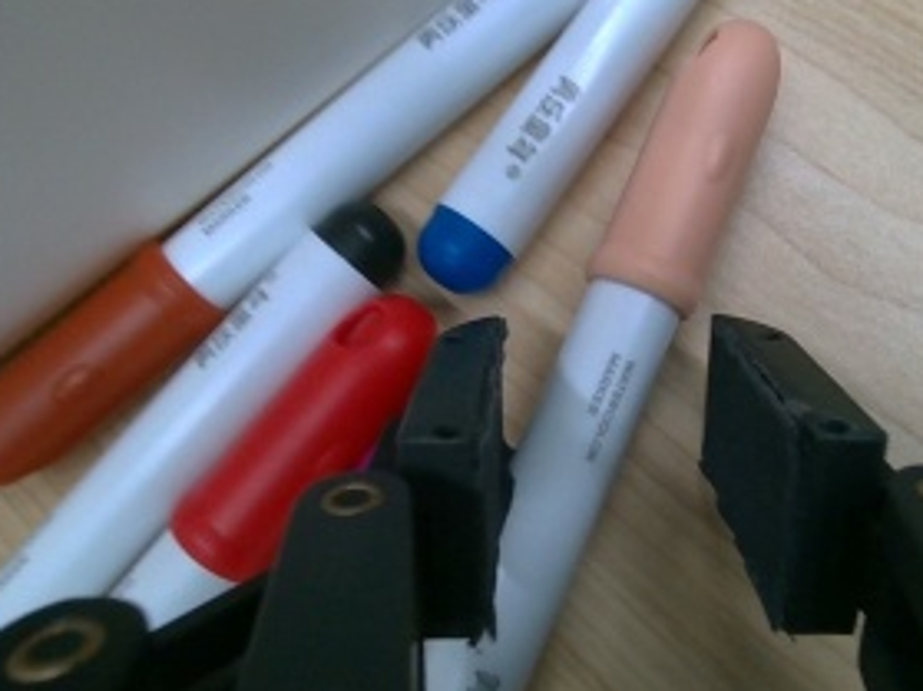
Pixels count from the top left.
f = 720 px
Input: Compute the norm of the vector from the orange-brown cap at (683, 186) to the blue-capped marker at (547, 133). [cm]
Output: Straight line: 2.2 cm.
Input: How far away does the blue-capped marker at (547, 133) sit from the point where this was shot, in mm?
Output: 108 mm from the camera.
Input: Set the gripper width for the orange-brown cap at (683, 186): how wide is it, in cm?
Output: Around 1.6 cm across.
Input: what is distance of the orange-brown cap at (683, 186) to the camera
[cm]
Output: About 10.3 cm from the camera.
